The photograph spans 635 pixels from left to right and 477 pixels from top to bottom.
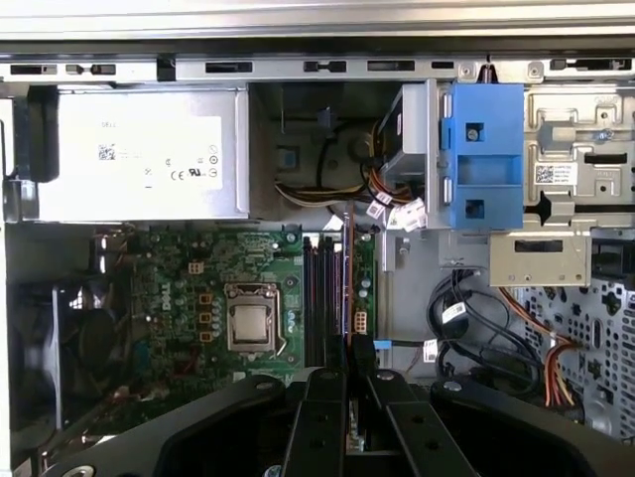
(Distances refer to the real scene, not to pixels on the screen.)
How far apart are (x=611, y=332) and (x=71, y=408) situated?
368mm

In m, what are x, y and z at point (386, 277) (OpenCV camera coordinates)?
(0.068, 0.035, 0.394)

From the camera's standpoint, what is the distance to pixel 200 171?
0.770 ft

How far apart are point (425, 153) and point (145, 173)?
16.8cm

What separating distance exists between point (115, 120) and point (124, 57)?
1.44 inches

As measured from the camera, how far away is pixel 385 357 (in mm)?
397

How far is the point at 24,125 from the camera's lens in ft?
0.733

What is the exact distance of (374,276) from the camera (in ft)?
1.263

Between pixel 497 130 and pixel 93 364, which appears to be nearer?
pixel 497 130

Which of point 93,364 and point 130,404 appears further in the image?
point 130,404

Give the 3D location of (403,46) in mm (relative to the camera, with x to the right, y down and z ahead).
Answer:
(48, -110, 217)

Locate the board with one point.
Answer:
(199, 279)

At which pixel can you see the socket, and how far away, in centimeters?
(249, 322), 37.7 centimeters

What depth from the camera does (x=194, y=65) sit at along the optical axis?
0.222 m

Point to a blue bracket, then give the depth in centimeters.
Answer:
(483, 153), 22.0 centimeters

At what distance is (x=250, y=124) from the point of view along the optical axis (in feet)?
0.783

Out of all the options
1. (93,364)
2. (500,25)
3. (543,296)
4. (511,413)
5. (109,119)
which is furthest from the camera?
(543,296)

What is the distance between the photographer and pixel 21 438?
0.237 metres

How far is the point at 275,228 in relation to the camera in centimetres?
38.7

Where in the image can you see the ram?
(347, 269)

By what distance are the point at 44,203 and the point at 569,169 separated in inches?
12.41
